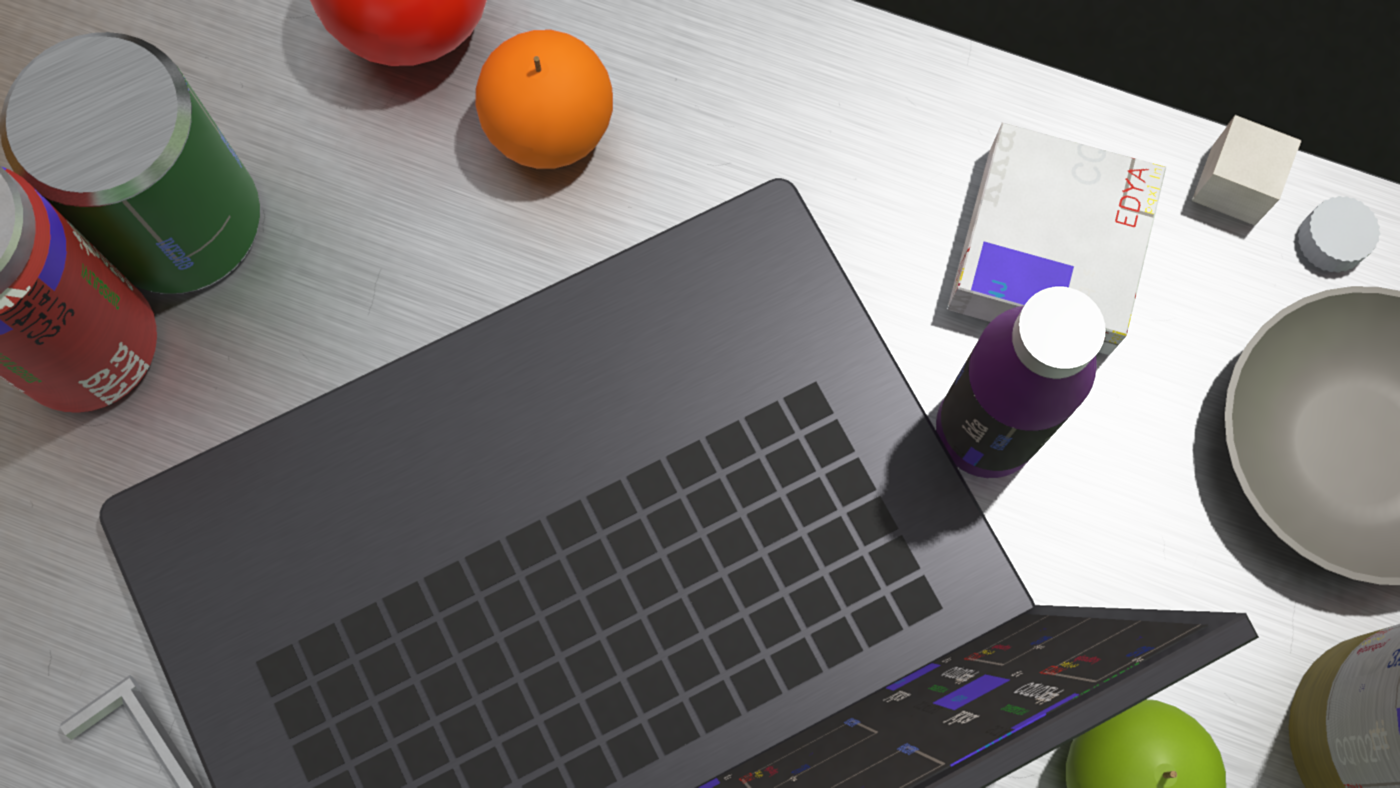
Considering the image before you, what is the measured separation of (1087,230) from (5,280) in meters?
0.435

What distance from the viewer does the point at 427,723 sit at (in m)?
0.639

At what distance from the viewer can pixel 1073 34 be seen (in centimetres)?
121.3

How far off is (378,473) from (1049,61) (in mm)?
789

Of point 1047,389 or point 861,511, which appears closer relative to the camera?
point 1047,389

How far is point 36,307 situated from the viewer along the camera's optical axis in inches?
22.81

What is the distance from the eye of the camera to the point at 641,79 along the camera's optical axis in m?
0.730

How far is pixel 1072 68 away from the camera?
1259mm

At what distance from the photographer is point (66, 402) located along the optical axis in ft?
2.178

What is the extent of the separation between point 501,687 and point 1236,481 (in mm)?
328

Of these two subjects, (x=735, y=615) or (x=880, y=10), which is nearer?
(x=735, y=615)

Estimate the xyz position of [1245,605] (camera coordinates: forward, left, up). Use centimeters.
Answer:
(66.6, -23.3, -9.0)

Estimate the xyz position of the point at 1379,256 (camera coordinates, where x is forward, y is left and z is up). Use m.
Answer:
(0.709, -0.308, 0.062)

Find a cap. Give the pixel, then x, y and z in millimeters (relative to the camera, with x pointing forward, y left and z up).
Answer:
[1339,234], at (696, -285, 71)

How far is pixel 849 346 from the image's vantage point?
683 mm

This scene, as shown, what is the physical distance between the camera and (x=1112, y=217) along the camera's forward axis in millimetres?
682

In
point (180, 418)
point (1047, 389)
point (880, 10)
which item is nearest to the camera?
point (1047, 389)

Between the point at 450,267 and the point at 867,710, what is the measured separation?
0.891ft

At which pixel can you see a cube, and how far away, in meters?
[1246, 170], 0.687 meters
